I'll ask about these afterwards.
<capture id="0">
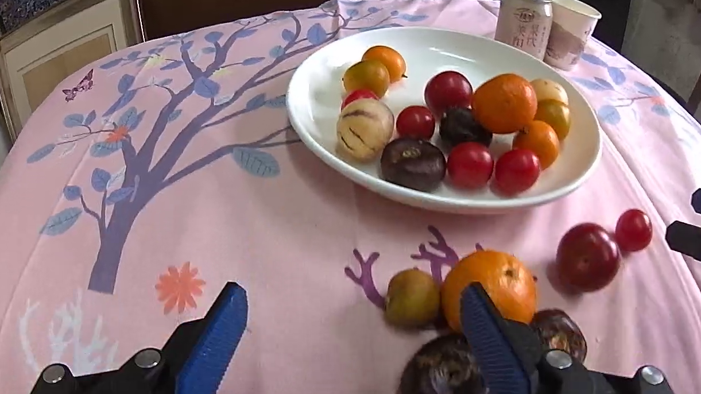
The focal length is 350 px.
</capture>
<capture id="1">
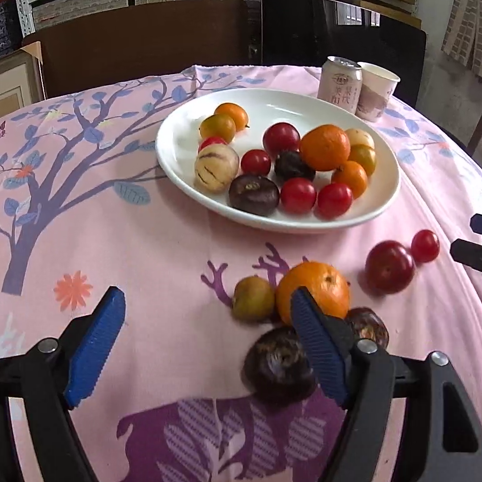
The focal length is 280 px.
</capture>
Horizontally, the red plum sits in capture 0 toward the right.
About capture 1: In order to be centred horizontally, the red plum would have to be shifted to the left.
